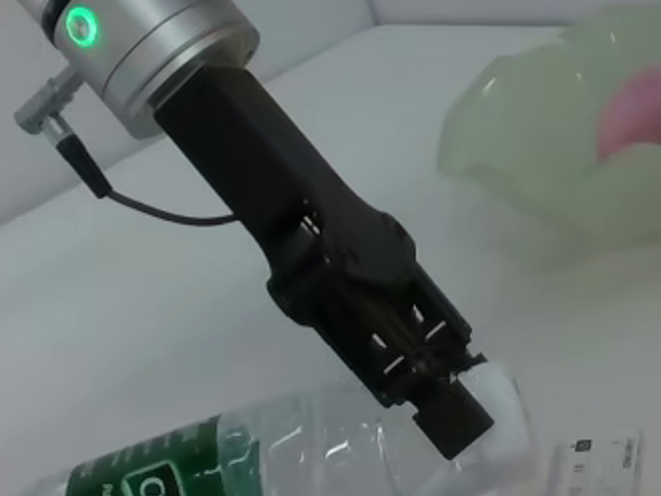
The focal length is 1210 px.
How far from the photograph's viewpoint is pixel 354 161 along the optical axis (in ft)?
2.57

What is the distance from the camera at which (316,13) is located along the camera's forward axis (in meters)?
1.07

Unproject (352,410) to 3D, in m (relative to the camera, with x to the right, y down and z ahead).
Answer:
(0.007, 0.054, 0.411)

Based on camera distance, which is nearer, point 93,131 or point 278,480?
point 278,480

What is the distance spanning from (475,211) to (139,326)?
195 millimetres

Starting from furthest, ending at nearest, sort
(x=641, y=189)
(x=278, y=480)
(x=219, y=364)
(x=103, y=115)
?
(x=103, y=115) → (x=219, y=364) → (x=641, y=189) → (x=278, y=480)

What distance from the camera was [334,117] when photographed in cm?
88.7

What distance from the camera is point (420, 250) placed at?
62.2 cm

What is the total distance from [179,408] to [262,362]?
1.70 inches

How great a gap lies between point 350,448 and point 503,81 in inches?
11.10

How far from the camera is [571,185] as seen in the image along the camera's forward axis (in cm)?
50.9

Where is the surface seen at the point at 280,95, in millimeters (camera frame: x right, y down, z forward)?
(-42, -126, 1002)

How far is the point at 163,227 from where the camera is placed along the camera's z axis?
0.81 m

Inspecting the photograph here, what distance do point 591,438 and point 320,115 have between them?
0.52 metres

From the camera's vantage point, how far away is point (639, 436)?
1.358 ft

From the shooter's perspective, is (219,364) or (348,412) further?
(219,364)

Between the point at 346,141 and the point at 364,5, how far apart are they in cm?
29.8

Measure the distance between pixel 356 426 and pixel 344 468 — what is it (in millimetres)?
14

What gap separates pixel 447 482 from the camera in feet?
1.34

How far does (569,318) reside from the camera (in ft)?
1.65

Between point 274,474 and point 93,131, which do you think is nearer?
point 274,474

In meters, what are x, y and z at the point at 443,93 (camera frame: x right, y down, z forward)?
(0.078, -0.108, 0.838)

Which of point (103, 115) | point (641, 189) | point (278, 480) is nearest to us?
point (278, 480)
